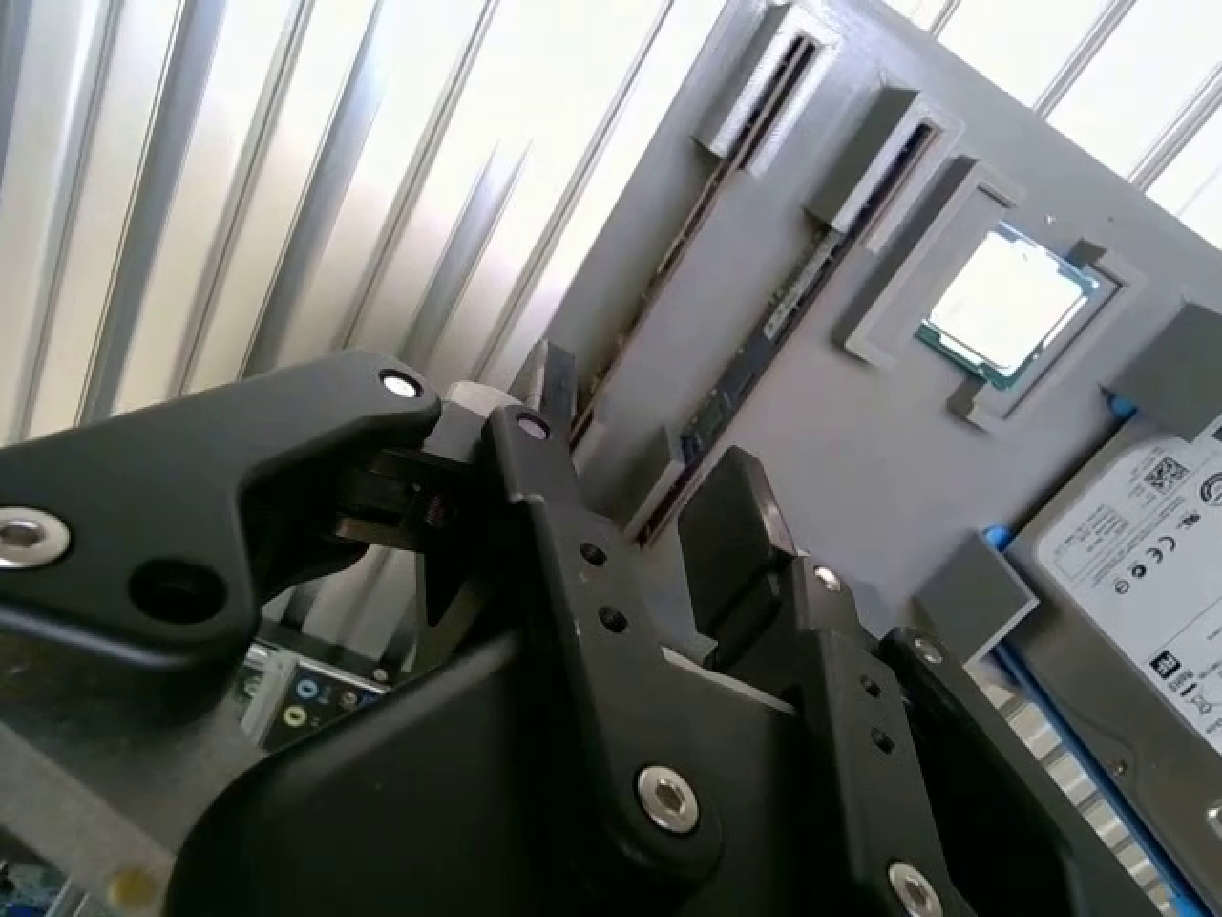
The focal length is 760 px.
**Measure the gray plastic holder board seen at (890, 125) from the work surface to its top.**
~0.026 m.

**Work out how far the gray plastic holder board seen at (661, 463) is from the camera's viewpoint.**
~0.228 m.

